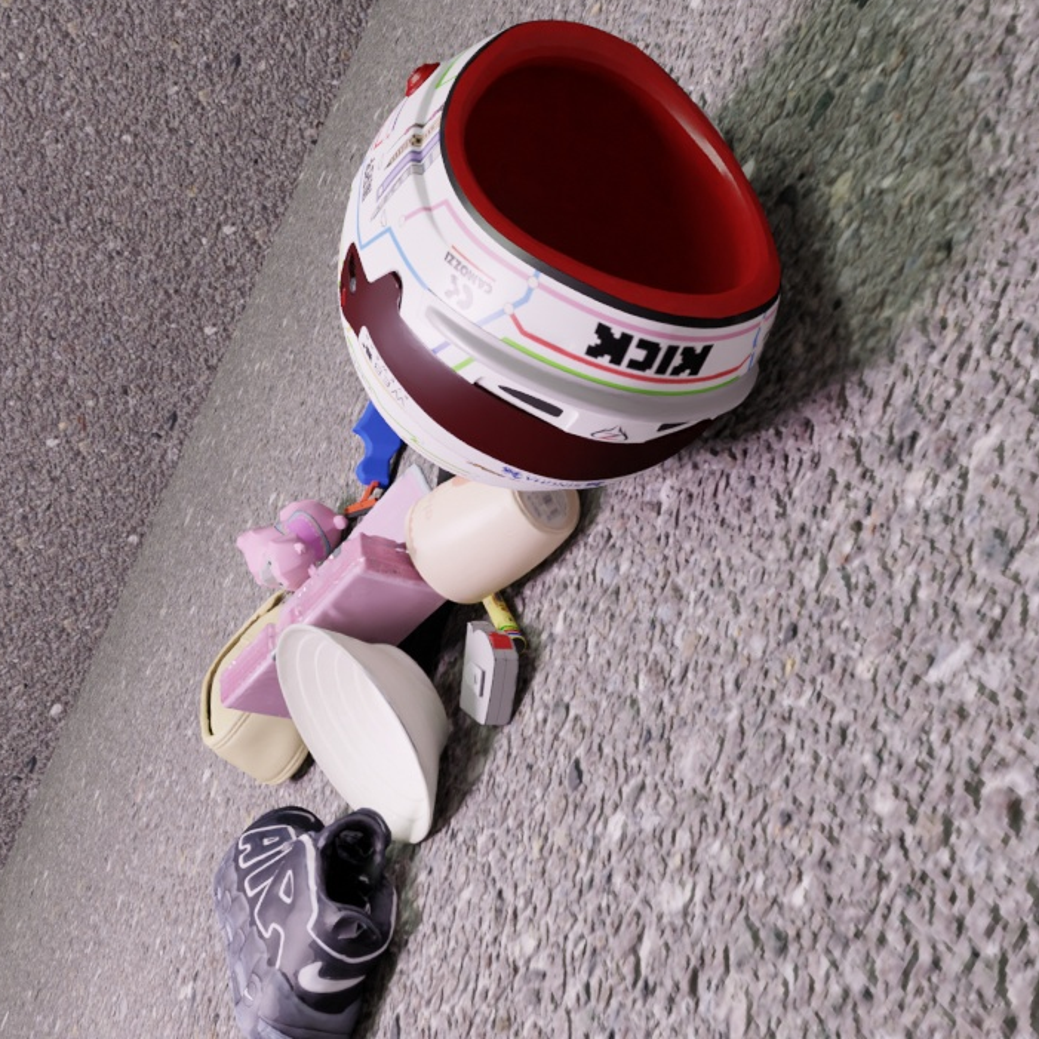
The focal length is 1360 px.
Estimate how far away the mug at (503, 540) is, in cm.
93.9
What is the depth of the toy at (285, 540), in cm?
141.9
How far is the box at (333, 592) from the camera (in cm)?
104.5
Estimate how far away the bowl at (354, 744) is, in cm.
97.0
